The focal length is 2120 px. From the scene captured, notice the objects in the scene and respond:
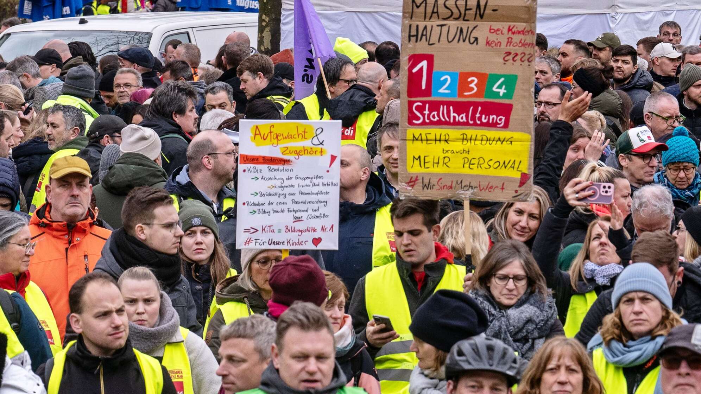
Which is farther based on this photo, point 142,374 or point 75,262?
point 75,262

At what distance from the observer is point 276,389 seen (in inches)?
328

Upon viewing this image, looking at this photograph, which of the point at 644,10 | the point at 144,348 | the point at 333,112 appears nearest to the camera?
the point at 144,348

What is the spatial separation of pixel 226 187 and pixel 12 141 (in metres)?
2.62

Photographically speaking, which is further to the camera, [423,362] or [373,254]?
[373,254]

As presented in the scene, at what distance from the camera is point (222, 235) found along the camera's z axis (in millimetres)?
14148

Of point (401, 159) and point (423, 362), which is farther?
point (401, 159)

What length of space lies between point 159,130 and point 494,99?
6.41m

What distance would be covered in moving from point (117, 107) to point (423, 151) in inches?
437

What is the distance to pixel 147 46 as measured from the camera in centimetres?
2861

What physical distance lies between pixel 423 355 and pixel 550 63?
12370 mm

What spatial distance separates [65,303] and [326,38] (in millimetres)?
9086

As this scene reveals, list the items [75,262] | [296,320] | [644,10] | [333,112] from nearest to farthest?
[296,320], [75,262], [333,112], [644,10]

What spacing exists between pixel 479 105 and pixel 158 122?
21.3ft

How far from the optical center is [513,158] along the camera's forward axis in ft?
37.7

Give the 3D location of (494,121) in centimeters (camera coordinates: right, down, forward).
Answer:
(78, -41, 1154)

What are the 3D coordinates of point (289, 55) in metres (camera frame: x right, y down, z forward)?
(-0.79, -1.85, 27.53)

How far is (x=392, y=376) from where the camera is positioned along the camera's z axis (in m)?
11.1

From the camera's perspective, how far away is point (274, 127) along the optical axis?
11.9 m

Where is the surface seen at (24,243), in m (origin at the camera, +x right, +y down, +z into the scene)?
(-1.78, 0.25, 11.56)

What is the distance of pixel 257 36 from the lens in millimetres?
31641

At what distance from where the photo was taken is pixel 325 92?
1934 cm

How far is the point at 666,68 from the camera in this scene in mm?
24750
